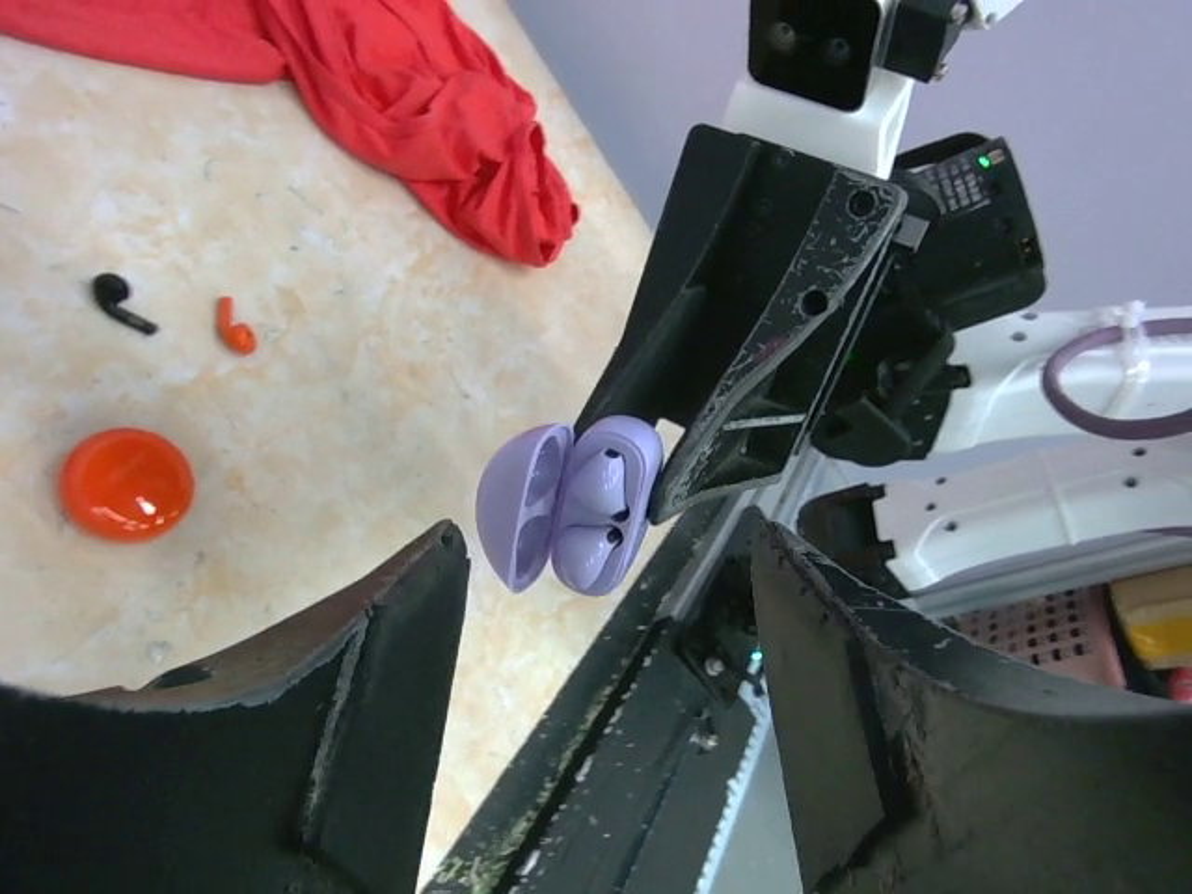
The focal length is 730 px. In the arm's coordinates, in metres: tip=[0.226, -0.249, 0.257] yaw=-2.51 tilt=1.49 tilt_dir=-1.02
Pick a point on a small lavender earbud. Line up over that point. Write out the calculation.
Small lavender earbud: at (598, 485)
Spot straight below the gripper: (216, 734)
Offset right in the image ≈ 0.010 m
Offset up in the image ≈ 0.024 m
Image right, in the arm's axes = (cos(yaw), sin(yaw)) = (cos(-2.51), sin(-2.51)) = (-0.807, -0.590)
Image up, in the arm's axes = (-sin(yaw), cos(yaw)) = (0.590, -0.807)
Move = offset right · image right + offset up · image up = 0.010 · (-0.807, -0.590) + 0.024 · (0.590, -0.807) = (0.006, -0.025) m
Target = tip + move = (0.226, -0.249) + (0.006, -0.025) = (0.232, -0.274) m
Distance to move = √(0.006² + (-0.025)²) = 0.026 m
Lined up before the move (within 0.02 m)? 0.026 ≥ 0.02, so no
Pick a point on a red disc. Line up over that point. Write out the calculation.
Red disc: at (125, 485)
Spot straight below the gripper: (216, 734)
Offset right in the image ≈ -0.068 m
Offset up in the image ≈ 0.083 m
Image right, in the arm's axes = (cos(yaw), sin(yaw)) = (cos(-2.51), sin(-2.51)) = (-0.807, -0.590)
Image up, in the arm's axes = (-sin(yaw), cos(yaw)) = (0.590, -0.807)
Move = offset right · image right + offset up · image up = -0.068 · (-0.807, -0.590) + 0.083 · (0.590, -0.807) = (0.104, -0.027) m
Target = tip + move = (0.226, -0.249) + (0.104, -0.027) = (0.330, -0.276) m
Distance to move = √(0.104² + (-0.027)²) = 0.107 m
Lined up before the move (within 0.02 m)? 0.107 ≥ 0.02, so no
